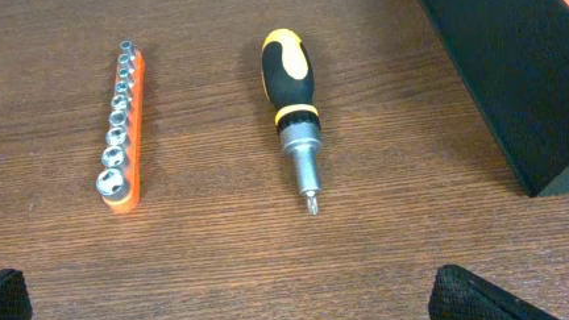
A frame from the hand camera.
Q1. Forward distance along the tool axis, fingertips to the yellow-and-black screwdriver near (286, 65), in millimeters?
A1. 171 millimeters

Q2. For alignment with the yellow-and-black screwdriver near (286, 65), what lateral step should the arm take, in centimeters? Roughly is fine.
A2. 3 centimeters to the right

